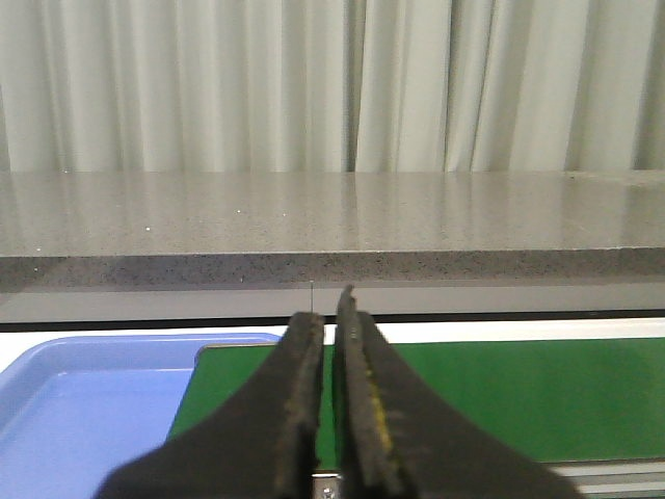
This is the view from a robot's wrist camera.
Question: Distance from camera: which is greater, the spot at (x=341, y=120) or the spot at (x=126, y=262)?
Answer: spot at (x=341, y=120)

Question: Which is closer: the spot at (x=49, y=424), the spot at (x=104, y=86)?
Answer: spot at (x=49, y=424)

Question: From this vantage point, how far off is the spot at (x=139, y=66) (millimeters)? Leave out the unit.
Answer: 1126

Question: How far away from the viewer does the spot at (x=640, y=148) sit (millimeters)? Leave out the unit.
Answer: 1236

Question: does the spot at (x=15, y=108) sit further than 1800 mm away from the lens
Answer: no

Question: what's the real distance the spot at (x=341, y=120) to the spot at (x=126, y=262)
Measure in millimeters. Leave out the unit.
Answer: 696

